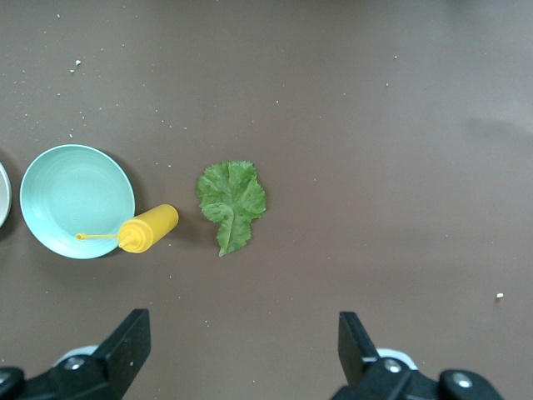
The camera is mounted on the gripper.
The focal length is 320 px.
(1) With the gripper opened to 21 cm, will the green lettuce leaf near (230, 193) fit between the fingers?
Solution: yep
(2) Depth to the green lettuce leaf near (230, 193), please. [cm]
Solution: Estimated at 55.6 cm.
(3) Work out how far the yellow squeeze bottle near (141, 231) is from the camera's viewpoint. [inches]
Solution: Maybe 16.9 in.
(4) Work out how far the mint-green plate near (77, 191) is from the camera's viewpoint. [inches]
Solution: Approximately 22.3 in.
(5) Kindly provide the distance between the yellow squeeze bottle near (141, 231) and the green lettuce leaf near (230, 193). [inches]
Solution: About 6.8 in apart.
